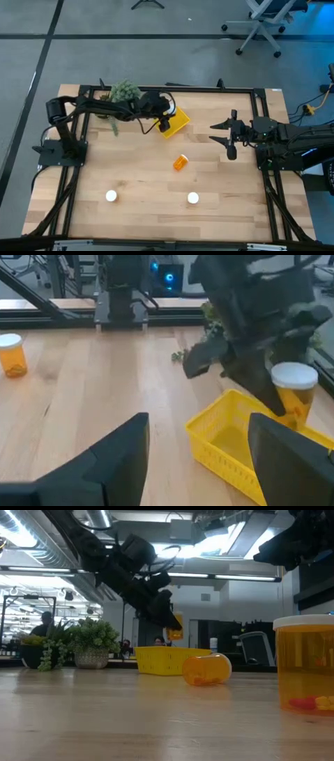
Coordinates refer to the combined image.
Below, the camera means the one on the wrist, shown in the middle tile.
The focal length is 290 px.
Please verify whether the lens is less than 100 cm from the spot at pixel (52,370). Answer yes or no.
Yes
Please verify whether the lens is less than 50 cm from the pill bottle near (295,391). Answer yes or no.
Yes
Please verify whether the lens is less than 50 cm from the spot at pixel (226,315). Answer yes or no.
Yes
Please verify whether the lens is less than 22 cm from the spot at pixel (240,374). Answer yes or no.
No
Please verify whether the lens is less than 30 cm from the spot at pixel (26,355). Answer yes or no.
No
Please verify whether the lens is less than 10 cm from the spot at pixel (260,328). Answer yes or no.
No
